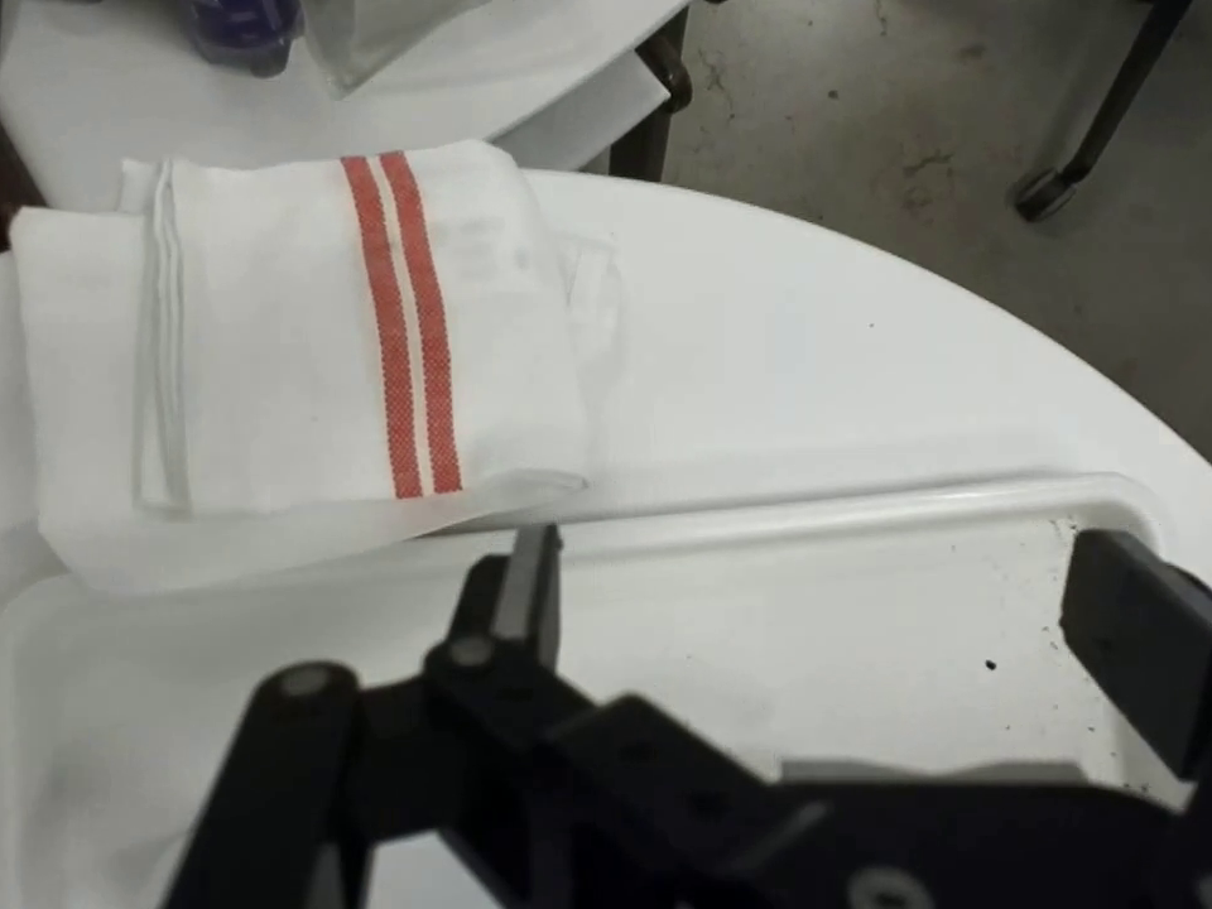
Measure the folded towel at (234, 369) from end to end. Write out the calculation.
Real size ≈ 19.7 cm
Edges: (30, 388), (590, 336)
Apparent size = √((590 - 30)² + (388 - 336)²) = 562 px
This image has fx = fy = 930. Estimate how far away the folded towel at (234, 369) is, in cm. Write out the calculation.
Depth = focal length × real size / apparent size = 930 × 19.7 / 562 = 32.6 cm
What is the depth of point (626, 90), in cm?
78.5
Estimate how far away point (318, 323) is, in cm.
33.0
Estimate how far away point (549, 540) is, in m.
0.148
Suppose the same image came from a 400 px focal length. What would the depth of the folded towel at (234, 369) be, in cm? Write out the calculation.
Depth = focal length × real size / apparent size = 400 × 19.7 / 562 = 14.0 cm
